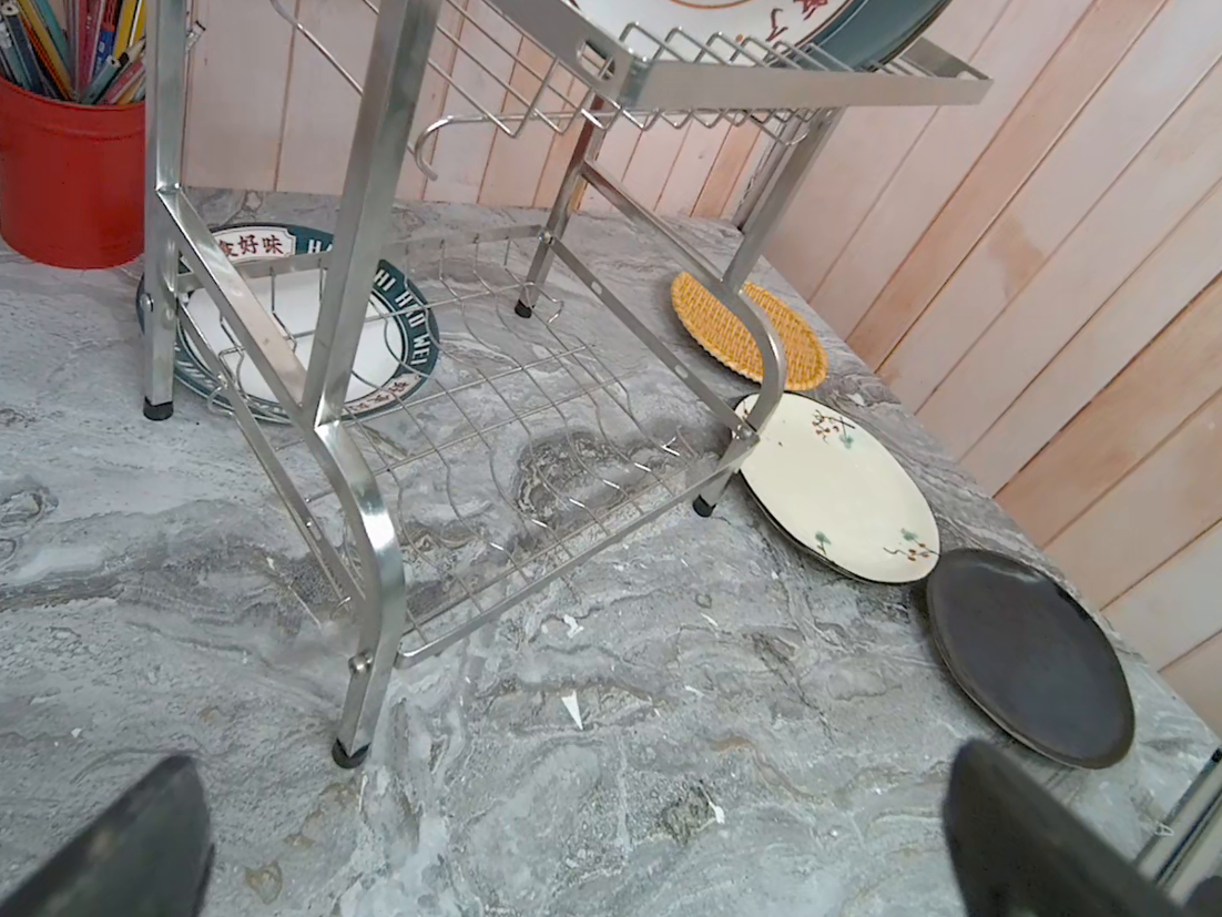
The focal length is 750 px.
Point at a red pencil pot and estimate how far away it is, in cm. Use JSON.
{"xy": [68, 155], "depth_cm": 45.8}
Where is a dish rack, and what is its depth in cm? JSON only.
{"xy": [452, 497], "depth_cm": 49.2}
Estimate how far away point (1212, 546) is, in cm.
67.8
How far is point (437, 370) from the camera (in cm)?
57.4
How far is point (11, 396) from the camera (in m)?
0.424
